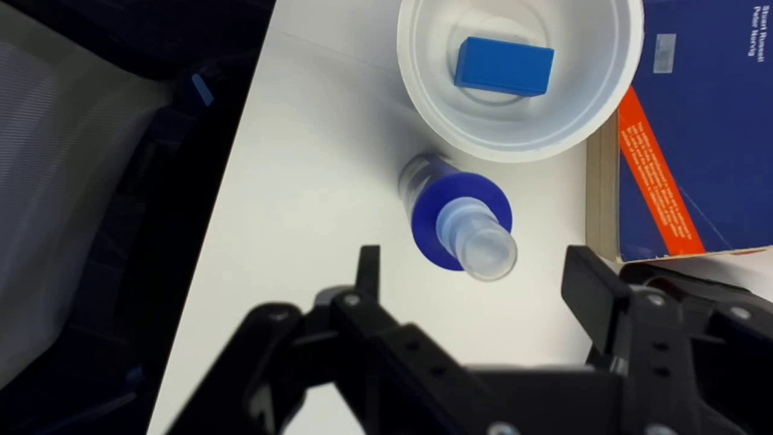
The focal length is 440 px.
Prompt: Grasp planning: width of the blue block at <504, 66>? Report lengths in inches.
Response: Somewhere near 1.3 in.

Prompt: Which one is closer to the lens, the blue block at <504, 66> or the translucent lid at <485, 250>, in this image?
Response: The translucent lid sits closer.

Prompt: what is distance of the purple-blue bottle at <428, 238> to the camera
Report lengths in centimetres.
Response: That's 22.6 cm.

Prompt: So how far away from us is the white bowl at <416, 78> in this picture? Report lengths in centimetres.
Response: 28.6 cm.

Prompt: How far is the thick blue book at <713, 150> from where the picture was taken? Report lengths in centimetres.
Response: 31.4 cm from the camera.

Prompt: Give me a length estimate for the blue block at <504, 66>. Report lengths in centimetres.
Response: close to 6.4 cm

